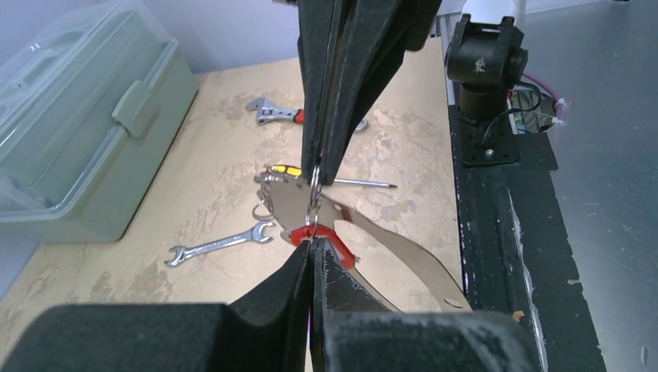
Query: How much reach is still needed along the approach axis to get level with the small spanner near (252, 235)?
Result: Looks like 0.187 m.
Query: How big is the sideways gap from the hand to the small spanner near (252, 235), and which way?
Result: Estimate: 0.108 m to the left.
